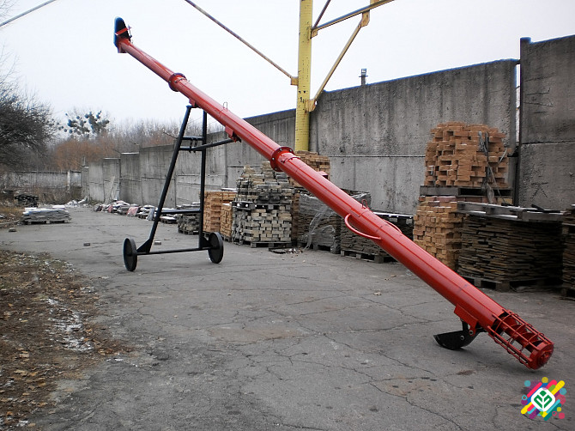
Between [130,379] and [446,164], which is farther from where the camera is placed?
[446,164]

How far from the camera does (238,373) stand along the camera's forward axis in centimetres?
473

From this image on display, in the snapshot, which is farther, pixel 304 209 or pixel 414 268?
pixel 304 209

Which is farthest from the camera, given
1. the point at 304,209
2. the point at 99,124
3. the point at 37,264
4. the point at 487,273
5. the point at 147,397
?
the point at 99,124

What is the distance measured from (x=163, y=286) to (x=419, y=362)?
197 inches

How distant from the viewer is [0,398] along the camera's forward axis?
3969mm

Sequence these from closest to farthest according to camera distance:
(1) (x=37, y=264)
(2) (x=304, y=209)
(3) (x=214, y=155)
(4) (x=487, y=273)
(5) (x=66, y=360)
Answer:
1. (5) (x=66, y=360)
2. (4) (x=487, y=273)
3. (1) (x=37, y=264)
4. (2) (x=304, y=209)
5. (3) (x=214, y=155)

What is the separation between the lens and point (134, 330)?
607 cm

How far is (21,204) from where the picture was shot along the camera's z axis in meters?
33.2

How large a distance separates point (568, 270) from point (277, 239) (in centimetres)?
787

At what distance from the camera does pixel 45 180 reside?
5084 cm

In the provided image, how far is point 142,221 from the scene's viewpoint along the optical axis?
951 inches

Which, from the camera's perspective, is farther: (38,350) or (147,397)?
(38,350)

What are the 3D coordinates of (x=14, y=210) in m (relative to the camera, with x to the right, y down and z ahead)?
(-15.03, -0.26, 28.12)

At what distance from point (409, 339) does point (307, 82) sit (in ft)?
43.5

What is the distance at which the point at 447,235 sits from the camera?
31.1 feet

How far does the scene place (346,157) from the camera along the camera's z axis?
54.5ft

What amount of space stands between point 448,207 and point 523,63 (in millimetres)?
4080

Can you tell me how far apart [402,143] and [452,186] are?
4.80 meters

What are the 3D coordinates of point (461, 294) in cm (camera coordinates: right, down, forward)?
(170, 77, 501)

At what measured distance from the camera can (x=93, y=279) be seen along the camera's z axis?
30.6 feet

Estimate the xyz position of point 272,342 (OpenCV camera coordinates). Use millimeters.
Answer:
(-166, 1410, 5660)

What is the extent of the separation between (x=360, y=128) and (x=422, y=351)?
37.2ft
